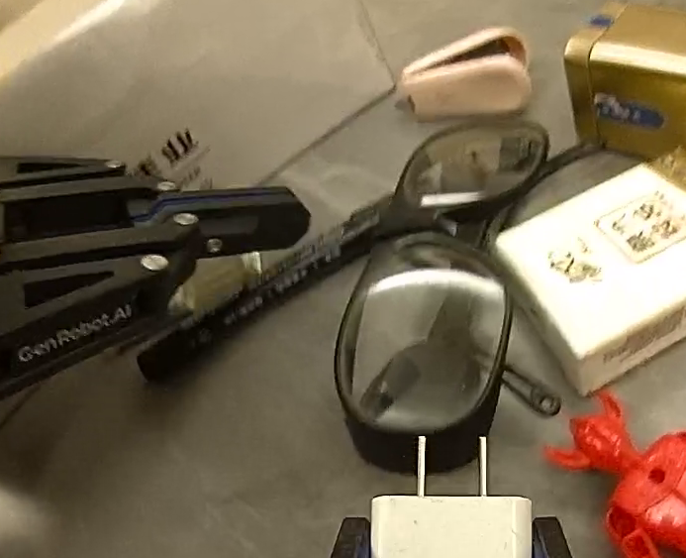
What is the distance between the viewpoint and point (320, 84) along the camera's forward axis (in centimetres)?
28.9

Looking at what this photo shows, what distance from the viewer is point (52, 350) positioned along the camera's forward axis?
0.13 m

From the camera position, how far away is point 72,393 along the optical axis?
0.26 metres

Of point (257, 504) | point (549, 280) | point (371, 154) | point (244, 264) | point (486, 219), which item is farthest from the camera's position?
point (371, 154)

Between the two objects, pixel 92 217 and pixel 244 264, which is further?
pixel 244 264

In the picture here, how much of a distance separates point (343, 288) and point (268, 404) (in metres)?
0.05

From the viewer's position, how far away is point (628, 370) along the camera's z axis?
0.16 metres

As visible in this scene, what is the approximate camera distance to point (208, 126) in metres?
0.27

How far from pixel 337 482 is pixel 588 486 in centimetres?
7.5

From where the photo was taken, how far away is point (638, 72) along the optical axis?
0.606 feet

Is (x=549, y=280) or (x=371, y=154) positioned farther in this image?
(x=371, y=154)

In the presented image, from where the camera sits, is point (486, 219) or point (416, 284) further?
point (486, 219)

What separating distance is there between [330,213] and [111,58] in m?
0.12

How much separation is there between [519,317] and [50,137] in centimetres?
19.7

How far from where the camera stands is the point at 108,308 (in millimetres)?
142

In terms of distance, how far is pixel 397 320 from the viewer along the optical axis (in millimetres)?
160

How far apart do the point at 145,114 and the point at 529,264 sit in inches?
6.83

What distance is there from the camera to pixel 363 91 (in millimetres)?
305

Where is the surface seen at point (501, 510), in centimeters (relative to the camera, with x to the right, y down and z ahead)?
(2.8, 4.1, 10.1)

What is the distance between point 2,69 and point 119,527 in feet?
1.16

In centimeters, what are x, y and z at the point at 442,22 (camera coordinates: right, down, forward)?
(5.5, -15.9, 34.9)

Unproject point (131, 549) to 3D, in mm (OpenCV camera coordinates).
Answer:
(-79, 92, 194)

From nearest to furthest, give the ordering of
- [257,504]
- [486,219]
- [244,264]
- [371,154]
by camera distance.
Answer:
1. [257,504]
2. [486,219]
3. [244,264]
4. [371,154]
